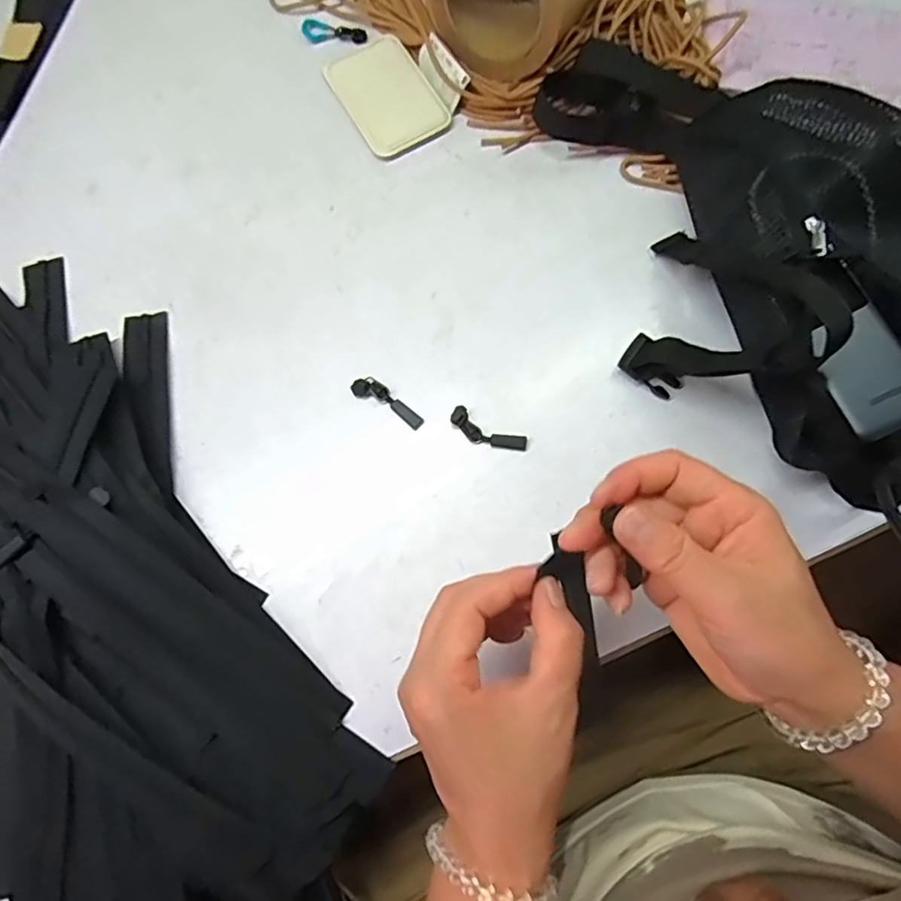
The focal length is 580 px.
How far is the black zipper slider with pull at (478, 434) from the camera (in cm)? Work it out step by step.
Edge pixels: (451, 414), (525, 451)
Physical size: about 5.6 cm
Size in the image = sqrt((525 - 451)^2 + (451 - 414)^2) = 83 px
Distance = focal length * physical size / size in the image = 580 * 5.6 / 83 = 39.1 cm
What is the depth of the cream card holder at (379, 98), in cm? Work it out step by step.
Edge pixels: (356, 49), (418, 145)
Physical size: about 9.2 cm
Size in the image = sqrt((418 - 356)^2 + (145 - 49)^2) = 114 px
Distance = focal length * physical size / size in the image = 580 * 9.2 / 114 = 46.8 cm
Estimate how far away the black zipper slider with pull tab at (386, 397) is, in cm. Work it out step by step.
Edge pixels: (353, 381), (424, 421)
Physical size: about 5.6 cm
Size in the image = sqrt((424 - 353)^2 + (421 - 381)^2) = 81 px
Distance = focal length * physical size / size in the image = 580 * 5.6 / 81 = 40.1 cm
